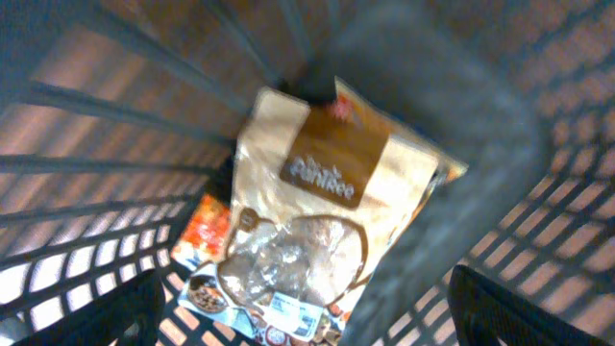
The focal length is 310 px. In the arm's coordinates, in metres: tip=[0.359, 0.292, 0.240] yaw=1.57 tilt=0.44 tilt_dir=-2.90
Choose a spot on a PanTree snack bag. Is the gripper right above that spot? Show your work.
PanTree snack bag: at (333, 177)
Spot straight below the gripper: (328, 209)
Gap right in the image ≈ 0.004 m
Gap up in the image ≈ 0.026 m
Image right, in the arm's axes = (cos(yaw), sin(yaw)) = (cos(1.57), sin(1.57)) = (0.001, 1.000)
Image up, in the arm's axes = (-sin(yaw), cos(yaw)) = (-1.000, 0.001)
Move = gap right * image right + gap up * image up = 0.004 * (0.001, 1.000) + 0.026 * (-1.000, 0.001) = (-0.026, 0.004) m
Target = tip + move = (0.359, 0.292) + (-0.026, 0.004) = (0.333, 0.296) m
Length of the move = sqrt((-0.026)^2 + 0.004^2) = 0.026 m
Lined up (within 0.02 m)? 0.026 >= 0.02, so no
